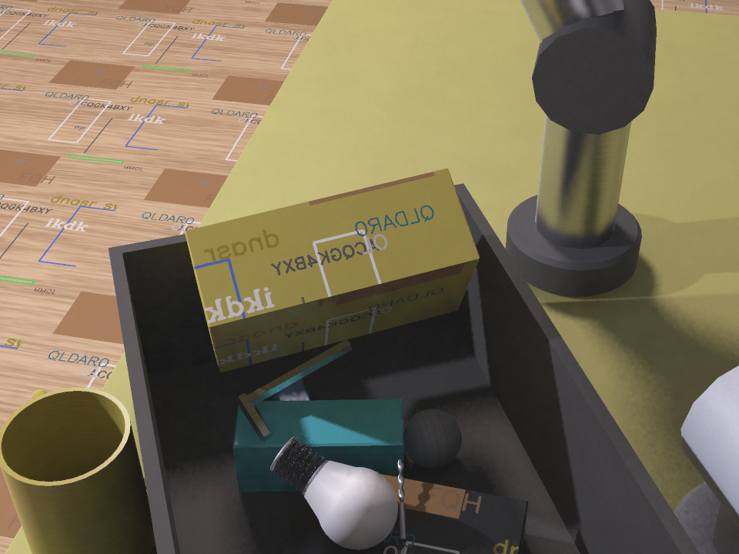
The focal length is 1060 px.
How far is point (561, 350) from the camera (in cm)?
64.6
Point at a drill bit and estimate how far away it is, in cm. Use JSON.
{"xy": [402, 504], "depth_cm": 64.8}
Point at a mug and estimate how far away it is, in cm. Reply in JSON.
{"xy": [71, 450], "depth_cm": 68.4}
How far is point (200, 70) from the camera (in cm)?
250.4
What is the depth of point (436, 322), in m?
0.843
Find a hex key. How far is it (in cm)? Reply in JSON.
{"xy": [282, 382], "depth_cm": 70.0}
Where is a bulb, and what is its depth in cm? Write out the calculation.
Position in the image: (340, 495)
Endpoints: (289, 440), (386, 537)
Apparent size = sqrt((386 - 289)^2 + (537 - 440)^2) = 137 px
True size ≈ 8.0 cm
Depth = focal length * true size / apparent size = 1060 * 8.0 / 137 = 61.9 cm
